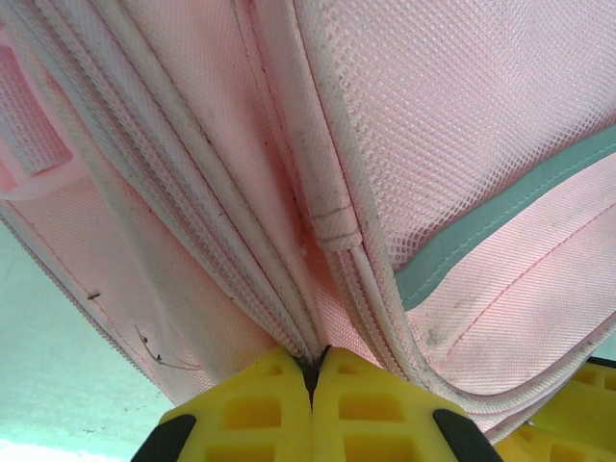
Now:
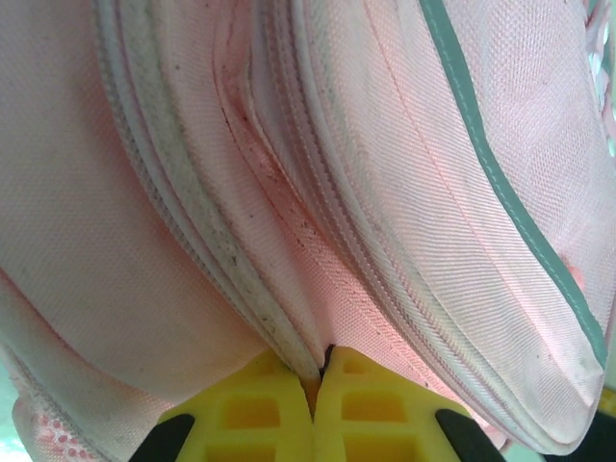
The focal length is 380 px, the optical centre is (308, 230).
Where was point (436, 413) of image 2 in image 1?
on the gripper
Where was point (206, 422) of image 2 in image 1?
on the gripper
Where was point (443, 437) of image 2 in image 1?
on the gripper
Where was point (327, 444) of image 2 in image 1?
on the gripper
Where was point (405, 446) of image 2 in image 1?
on the gripper
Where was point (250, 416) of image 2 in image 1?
on the gripper
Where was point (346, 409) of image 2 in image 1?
on the gripper
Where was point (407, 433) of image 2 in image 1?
on the gripper
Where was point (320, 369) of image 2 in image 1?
on the gripper
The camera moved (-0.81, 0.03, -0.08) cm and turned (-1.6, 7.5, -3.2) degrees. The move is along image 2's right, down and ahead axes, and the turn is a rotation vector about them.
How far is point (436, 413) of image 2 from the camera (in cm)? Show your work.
Same point in image 1: it moves with the camera, so can't triangulate
Depth ≈ 6.2 cm
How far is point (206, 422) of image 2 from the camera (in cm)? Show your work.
Same point in image 1: it moves with the camera, so can't triangulate
Depth ≈ 6.1 cm
